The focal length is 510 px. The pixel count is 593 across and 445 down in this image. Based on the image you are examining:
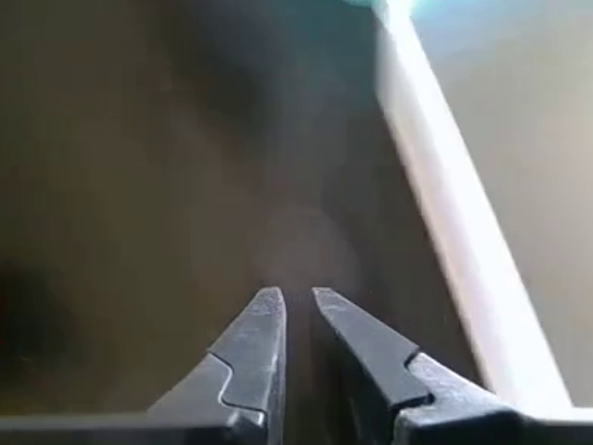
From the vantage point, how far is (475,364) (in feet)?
0.660

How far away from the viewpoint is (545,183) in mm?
227

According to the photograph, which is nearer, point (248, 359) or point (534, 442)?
point (534, 442)

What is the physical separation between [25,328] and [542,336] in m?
0.210

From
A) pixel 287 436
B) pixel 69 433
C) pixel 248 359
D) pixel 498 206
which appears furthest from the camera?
pixel 498 206

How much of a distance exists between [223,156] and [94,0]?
122 millimetres

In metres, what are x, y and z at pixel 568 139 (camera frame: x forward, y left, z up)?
(0.234, -0.120, 0.037)

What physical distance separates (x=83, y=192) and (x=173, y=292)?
0.215 feet

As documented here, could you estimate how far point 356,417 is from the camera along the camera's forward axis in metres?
0.075

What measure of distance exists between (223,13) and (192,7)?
0.058ft

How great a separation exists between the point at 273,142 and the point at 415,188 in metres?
0.067

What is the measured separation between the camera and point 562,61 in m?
0.247

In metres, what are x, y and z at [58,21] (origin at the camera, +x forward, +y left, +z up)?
(0.261, 0.128, 0.108)

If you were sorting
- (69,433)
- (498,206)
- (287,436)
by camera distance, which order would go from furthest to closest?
(498,206) > (287,436) > (69,433)

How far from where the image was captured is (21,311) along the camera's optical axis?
0.208 metres

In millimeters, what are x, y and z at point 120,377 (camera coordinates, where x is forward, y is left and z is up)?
(200, 71, -63)

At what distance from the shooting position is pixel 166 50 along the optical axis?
0.831 ft

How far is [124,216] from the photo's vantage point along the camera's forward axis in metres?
0.223

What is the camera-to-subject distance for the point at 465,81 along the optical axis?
244mm

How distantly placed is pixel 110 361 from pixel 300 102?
0.144 metres

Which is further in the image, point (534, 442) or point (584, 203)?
point (584, 203)

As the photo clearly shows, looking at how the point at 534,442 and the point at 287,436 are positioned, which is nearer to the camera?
the point at 534,442

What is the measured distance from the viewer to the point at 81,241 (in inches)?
8.62
